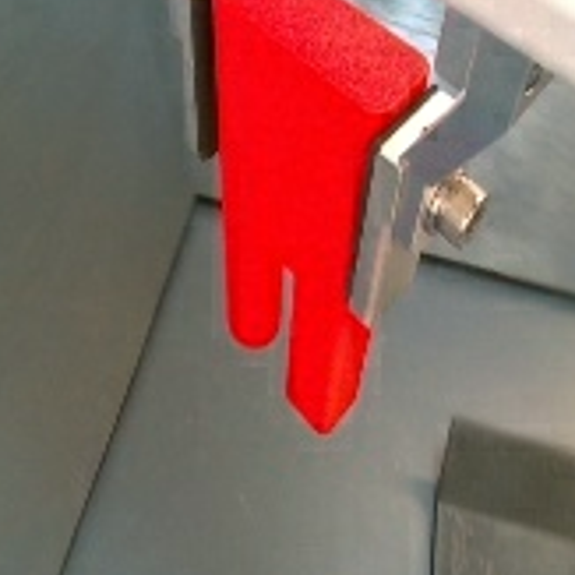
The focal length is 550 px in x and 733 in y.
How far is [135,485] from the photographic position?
33.7 centimetres

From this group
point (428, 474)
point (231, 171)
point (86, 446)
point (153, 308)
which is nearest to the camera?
point (231, 171)

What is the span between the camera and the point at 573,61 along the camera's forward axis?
6.9cm

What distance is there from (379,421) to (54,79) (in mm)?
274

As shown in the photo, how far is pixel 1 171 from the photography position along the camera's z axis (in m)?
0.319

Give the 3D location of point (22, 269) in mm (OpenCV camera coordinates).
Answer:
(-156, -8, 318)

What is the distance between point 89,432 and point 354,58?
274mm

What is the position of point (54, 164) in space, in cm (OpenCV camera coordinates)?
(-14.9, -5.9, 34.8)

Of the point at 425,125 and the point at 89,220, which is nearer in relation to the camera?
the point at 425,125

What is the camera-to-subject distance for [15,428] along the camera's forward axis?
296 mm

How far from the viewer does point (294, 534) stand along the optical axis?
1.080 feet

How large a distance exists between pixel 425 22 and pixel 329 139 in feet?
1.111

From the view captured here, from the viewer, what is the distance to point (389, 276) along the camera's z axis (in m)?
0.125

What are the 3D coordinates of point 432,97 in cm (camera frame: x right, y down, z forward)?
(2.8, -2.7, 10.9)

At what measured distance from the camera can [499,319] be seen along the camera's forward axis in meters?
0.416

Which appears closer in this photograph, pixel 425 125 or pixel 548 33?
pixel 548 33

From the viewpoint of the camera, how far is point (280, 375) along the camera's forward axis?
1.251 ft

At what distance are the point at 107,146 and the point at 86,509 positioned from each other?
185mm

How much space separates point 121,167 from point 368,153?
1.019 ft

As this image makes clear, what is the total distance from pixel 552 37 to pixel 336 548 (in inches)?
11.53

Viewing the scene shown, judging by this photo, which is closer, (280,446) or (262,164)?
(262,164)

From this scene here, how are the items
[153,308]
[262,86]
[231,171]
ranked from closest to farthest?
[262,86], [231,171], [153,308]

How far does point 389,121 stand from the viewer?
0.363 ft
